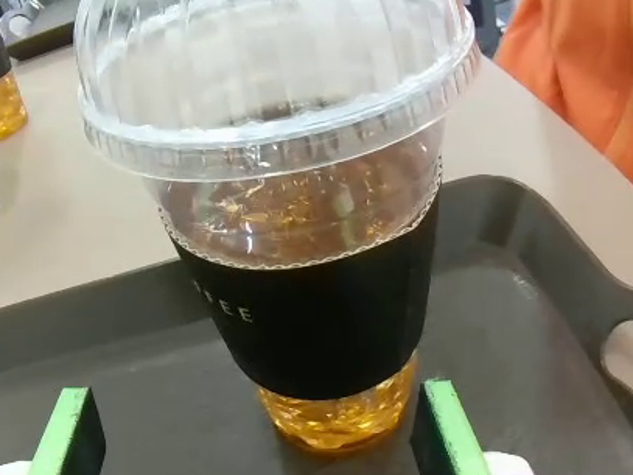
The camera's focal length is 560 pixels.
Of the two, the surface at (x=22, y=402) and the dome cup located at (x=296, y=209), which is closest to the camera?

Going with the dome cup located at (x=296, y=209).

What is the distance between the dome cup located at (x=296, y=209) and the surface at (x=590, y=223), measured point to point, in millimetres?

229 millimetres or so.

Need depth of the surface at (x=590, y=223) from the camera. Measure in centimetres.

Maybe 28.0 centimetres.

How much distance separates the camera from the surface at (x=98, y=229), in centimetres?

Around 33.2 centimetres.

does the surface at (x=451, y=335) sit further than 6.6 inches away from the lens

yes

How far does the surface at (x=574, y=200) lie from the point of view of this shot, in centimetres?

29.5 centimetres from the camera.

